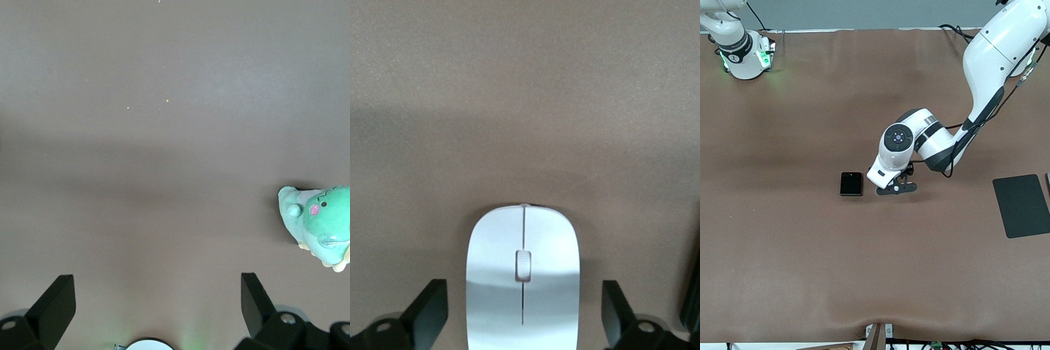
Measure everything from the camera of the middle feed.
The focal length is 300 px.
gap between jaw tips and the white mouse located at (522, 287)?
2.4 centimetres

